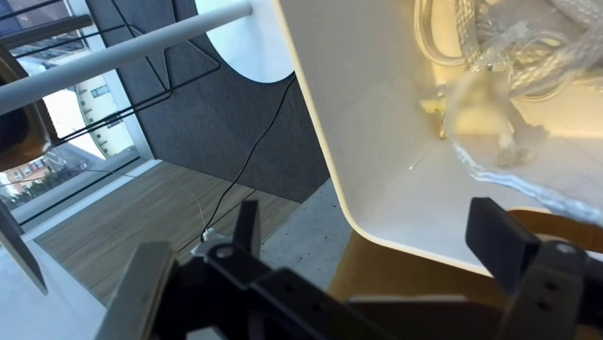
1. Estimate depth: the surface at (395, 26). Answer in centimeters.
approx. 31.8cm
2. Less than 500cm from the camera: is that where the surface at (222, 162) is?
yes
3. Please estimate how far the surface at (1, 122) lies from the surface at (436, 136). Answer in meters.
approx. 1.715m
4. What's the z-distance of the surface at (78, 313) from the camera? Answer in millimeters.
approx. 1554mm
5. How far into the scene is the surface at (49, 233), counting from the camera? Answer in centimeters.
approx. 214.8cm
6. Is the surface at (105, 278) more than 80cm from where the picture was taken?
yes
